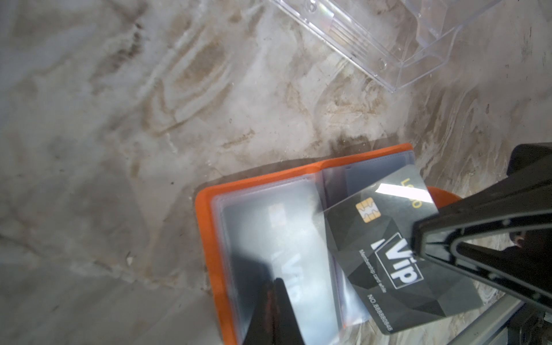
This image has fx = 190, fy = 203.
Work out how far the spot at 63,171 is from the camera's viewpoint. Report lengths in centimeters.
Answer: 7.5 centimeters.
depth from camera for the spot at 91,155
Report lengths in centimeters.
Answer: 7.8 centimeters.
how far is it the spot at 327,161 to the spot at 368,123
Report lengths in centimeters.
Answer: 4.6 centimeters.
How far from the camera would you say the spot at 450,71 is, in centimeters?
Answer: 16.9 centimeters.
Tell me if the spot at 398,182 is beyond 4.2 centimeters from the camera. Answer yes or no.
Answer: Yes.
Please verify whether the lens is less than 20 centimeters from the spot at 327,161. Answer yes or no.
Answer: Yes.
